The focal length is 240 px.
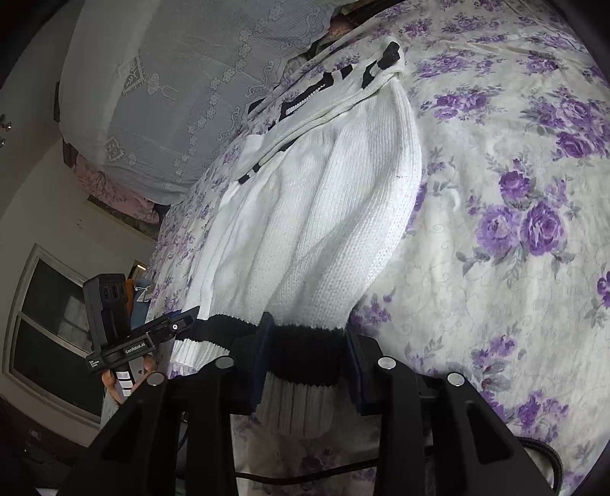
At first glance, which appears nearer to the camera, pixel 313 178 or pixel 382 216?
pixel 382 216

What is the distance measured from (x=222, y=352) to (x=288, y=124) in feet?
1.09

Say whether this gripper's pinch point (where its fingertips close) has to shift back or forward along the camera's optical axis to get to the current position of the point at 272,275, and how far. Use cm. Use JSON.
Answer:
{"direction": "forward", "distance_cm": 3.1}

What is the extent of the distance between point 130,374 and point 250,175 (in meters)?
0.34

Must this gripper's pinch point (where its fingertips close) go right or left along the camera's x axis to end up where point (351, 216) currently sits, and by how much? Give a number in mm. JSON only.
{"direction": "right", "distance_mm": 23}

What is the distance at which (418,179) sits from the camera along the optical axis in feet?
0.35

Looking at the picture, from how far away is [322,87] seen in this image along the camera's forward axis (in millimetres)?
348

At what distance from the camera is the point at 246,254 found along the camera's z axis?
0.21 m

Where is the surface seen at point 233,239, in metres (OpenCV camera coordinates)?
(-0.079, -0.022, 0.246)

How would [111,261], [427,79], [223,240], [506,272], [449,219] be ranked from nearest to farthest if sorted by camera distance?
[506,272], [449,219], [427,79], [223,240], [111,261]

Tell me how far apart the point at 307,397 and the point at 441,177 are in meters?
0.12

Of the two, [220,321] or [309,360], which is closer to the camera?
[309,360]

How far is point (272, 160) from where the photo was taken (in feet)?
0.96

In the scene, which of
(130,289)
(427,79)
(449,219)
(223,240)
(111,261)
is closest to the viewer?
(449,219)

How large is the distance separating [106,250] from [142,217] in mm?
465

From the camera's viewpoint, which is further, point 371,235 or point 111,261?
point 111,261

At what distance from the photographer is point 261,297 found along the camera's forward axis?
0.16 meters

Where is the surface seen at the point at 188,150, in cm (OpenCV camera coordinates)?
(-50.1, -46.3, 82.6)

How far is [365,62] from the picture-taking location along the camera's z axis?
9.75 inches

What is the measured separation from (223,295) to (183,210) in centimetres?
83.4

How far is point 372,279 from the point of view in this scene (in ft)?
0.34

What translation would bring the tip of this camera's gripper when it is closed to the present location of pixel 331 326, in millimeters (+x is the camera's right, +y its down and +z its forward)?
(10, -6, -25)

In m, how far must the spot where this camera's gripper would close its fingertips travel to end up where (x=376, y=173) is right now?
0.10

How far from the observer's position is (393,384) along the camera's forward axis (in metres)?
0.06

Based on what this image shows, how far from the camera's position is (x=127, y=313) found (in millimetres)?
241

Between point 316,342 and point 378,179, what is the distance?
0.10 m

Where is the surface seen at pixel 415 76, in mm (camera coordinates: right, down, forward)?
(107, -180, 160)
